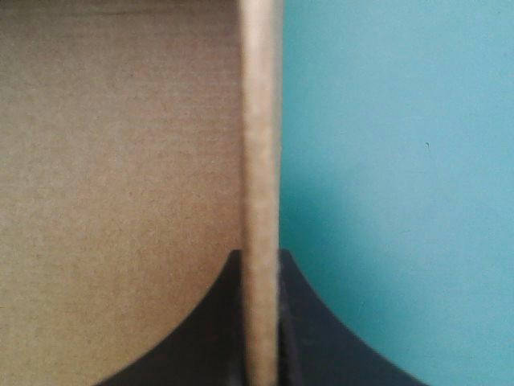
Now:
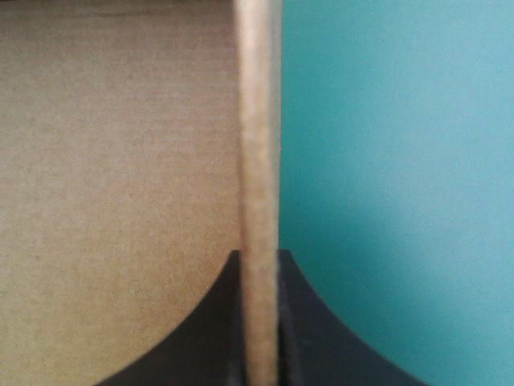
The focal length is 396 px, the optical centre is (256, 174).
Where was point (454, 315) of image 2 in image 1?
[367, 240]
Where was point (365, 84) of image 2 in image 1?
[289, 34]
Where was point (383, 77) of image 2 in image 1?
[306, 27]
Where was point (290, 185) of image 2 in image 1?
hidden
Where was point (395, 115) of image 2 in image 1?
[317, 63]
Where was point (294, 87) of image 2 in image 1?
hidden
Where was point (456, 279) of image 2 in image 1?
[369, 208]
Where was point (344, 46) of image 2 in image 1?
out of view
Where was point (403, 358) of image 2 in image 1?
[324, 281]
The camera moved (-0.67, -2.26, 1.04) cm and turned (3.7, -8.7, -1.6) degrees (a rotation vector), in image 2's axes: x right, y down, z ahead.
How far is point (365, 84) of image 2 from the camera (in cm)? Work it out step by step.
In image 1: (289, 34)
Lens distortion: small
Corrected for the turn = (289, 34) rotated by (-3.7, 8.7, 1.6) degrees = (353, 61)
Shift in y = 61 - 84 = -23 px
Pixels from centre = 61 - 174 = -113 px
Depth = (focal length × move down - pixels from centre × move ahead) / shift = (396 × (-2.26) - (-113) × 1.04) / (-23) = (-894.96 - (-117.52)) / (-23) = -777.44 / (-23) = 33.8 cm
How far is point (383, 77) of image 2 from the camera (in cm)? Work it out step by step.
In image 1: (306, 27)
Lens distortion: small
Corrected for the turn = (306, 27) rotated by (-3.7, 8.7, 1.6) degrees = (371, 54)
Shift in y = 54 - 77 = -23 px
Pixels from centre = 54 - 174 = -120 px
Depth = (focal length × move down - pixels from centre × move ahead) / shift = (396 × (-2.26) - (-120) × 1.04) / (-23) = (-894.96 - (-124.8)) / (-23) = -770.16 / (-23) = 33.5 cm
